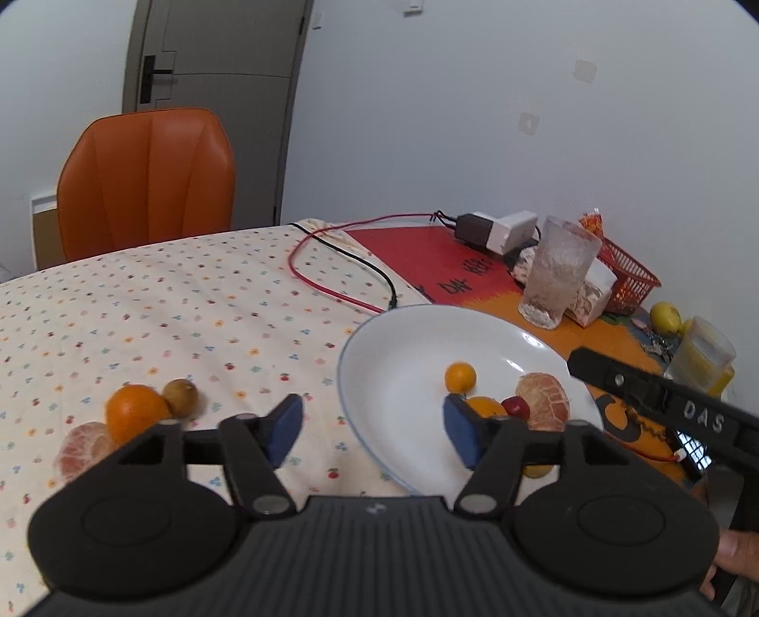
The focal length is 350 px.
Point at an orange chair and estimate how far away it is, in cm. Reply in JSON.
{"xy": [147, 181], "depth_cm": 72.3}
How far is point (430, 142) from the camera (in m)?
0.970
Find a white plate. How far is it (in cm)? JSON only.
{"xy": [380, 361], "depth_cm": 27.2}
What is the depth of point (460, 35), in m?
0.755
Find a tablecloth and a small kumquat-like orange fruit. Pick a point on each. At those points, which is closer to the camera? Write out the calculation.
Tablecloth: at (166, 304), depth ≈ 30.9 cm
Small kumquat-like orange fruit: at (459, 376), depth ≈ 26.8 cm
Comparison: 26.8 < 30.9
Answer: small kumquat-like orange fruit
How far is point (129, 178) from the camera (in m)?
0.686
